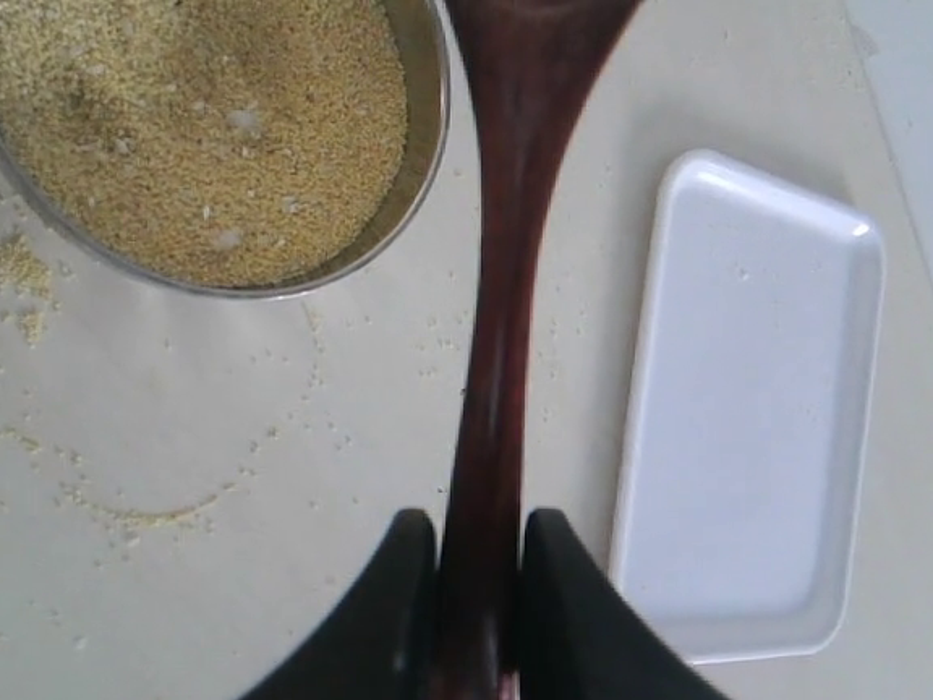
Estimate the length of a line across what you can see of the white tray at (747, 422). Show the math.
Actual span: about 26.2 cm
Opposite edges: (719, 659), (776, 180)
Apparent span = sqrt((776 - 719)^2 + (659 - 180)^2) = 482 px
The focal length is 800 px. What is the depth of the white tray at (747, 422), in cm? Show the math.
Distance = focal length * actual span / apparent span = 800 * 26.2 / 482 = 43.5 cm
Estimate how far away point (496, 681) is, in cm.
9.9
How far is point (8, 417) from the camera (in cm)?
25.6
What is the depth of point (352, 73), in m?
0.271
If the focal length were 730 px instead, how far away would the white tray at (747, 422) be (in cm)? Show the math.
Distance = focal length * actual span / apparent span = 730 * 26.2 / 482 = 39.7 cm
